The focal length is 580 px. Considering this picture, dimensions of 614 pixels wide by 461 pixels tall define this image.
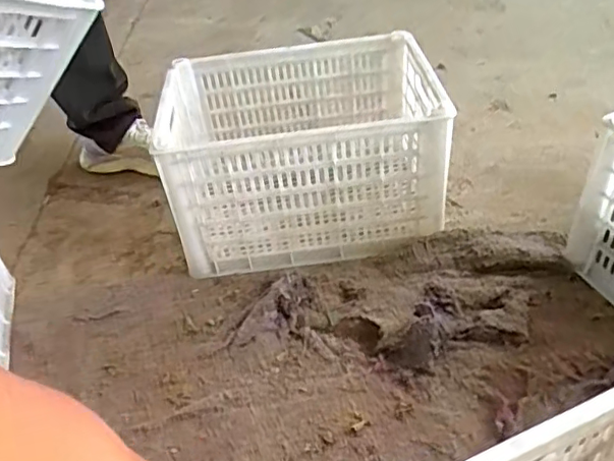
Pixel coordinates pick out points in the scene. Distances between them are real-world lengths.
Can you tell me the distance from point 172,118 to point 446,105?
0.458m

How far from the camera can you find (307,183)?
0.935 meters

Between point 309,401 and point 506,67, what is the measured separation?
1092 mm

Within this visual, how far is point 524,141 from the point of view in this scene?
1.258 m

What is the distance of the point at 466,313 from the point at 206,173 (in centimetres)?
46.5

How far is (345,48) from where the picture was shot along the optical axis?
1.124 m

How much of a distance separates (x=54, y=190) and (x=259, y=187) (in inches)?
22.68

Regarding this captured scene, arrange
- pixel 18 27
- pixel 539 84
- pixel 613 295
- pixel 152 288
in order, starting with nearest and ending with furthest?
pixel 18 27 → pixel 613 295 → pixel 152 288 → pixel 539 84

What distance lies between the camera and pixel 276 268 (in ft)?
3.427

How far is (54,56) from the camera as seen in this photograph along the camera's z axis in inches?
26.89

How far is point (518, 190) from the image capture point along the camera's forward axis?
112.5cm

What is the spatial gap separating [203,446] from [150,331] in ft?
0.760

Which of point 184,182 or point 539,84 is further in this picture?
point 539,84

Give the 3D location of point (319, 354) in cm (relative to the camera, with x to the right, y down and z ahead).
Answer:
(1.9, 18.9, 88.3)

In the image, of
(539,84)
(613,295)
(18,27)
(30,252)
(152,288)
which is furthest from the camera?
(539,84)

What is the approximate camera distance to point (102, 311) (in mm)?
979

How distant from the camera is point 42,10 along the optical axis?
2.015 ft

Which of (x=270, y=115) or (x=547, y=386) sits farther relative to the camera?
(x=270, y=115)

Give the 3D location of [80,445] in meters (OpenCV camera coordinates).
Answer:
(-0.098, 0.094, 0.252)

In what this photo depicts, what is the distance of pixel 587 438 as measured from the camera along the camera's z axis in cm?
52.1

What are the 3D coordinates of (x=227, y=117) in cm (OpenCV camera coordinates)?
(-16.0, -22.8, 116.6)

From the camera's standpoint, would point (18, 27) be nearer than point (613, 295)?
Yes

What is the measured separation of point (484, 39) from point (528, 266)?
0.912 m
